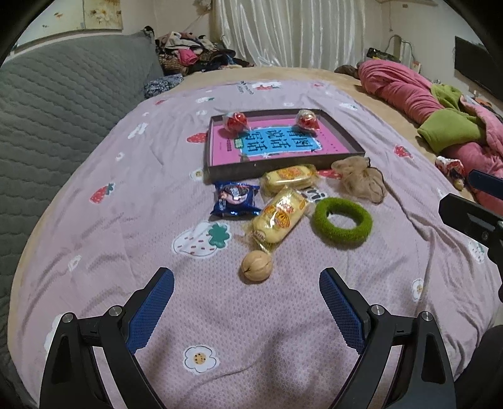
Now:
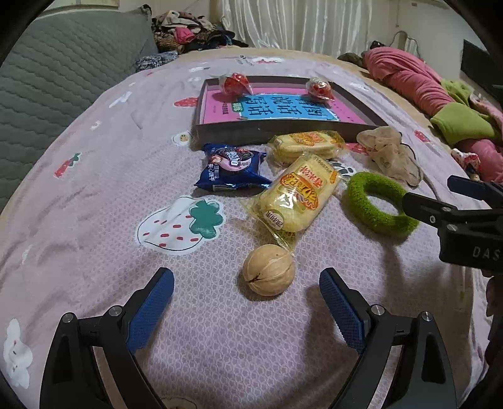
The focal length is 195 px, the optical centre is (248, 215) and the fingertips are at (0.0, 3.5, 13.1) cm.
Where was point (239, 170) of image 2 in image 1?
[239, 203]
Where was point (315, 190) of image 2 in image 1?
[288, 215]
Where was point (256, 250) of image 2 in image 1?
[249, 253]
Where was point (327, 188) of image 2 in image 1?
[297, 212]
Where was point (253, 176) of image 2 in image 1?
[249, 207]
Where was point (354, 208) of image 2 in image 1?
[317, 225]
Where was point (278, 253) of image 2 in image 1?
[261, 255]
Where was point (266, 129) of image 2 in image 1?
[260, 165]
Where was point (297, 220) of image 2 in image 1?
[275, 235]
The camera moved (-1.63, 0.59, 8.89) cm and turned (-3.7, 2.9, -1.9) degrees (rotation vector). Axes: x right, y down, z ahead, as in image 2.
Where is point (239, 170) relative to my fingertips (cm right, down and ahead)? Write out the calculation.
Same point in image 1: (239, 203)
Lens distortion: small
Corrected for the turn = (239, 203) rotated by (3.7, -2.9, 1.9) degrees = (230, 190)
Parallax in y = 190 − 170 = 20 px
Pixels from centre = 190 − 215 = -25 px
Depth = (focal length × move down − pixels from centre × move ahead) ÷ parallax = (195 × 0.59 − (-25) × 8.89) ÷ 20 = (115.05 − (-222.25)) ÷ 20 = 337.3 ÷ 20 = 16.9 cm
Right of the camera = (x − centre x) × depth ÷ focal length = (239 − 248) × 16.9 ÷ 195 = -0.8 cm
Down from the camera = (y − centre y) × depth ÷ focal length = (170 − 215) × 16.9 ÷ 195 = -3.9 cm
Offset = (right, down, depth) − fingertips = (-0.8, -3.9, 16.9) − (0.0, 3.5, 13.1) = (-0.8, -7.4, 3.8) cm
Would closing now pinch that exact spot? no
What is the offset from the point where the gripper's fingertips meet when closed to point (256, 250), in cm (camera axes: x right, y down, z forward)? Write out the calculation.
Same point in image 1: (249, 253)
Lens distortion: small
Corrected for the turn = (249, 253) rotated by (3.7, -2.9, 1.9) degrees = (238, 240)
Parallax in x = 238 − 256 = -18 px
Pixels from centre = 238 − 248 = -10 px
Depth = (focal length × move right − pixels from centre × move ahead) ÷ parallax = (195 × (-1.63) − (-10) × 8.89) ÷ (-18) = (-317.85 − (-88.9)) ÷ (-18) = -228.95 ÷ (-18) = 12.7 cm
Right of the camera = (x − centre x) × depth ÷ focal length = (256 − 248) × 12.7 ÷ 195 = 0.5 cm
Down from the camera = (y − centre y) × depth ÷ focal length = (250 − 215) × 12.7 ÷ 195 = 2.3 cm
Offset = (right, down, depth) − fingertips = (0.5, 2.3, 12.7) − (0.0, 3.5, 13.1) = (0.5, -1.2, -0.4) cm
Would closing now pinch that exact spot? maybe
